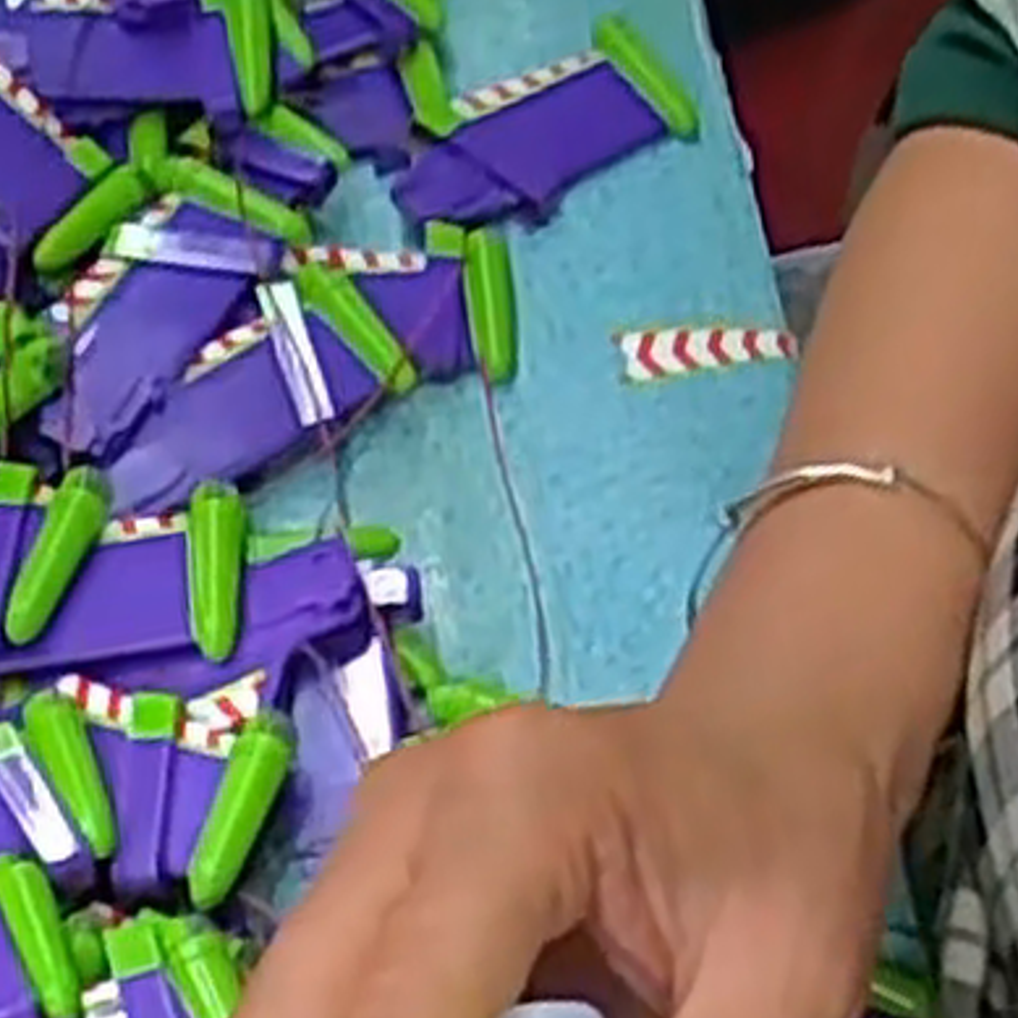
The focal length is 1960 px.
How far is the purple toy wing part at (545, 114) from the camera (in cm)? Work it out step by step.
Edge pixels: (402, 215), (668, 72)
Physical span ≈ 8.4 cm
Span in the image = √((668 - 402)² + (215 - 72)²) = 302 px
Depth = focal length × physical span / span in the image = 1960 × 8.4 / 302 = 54.5 cm
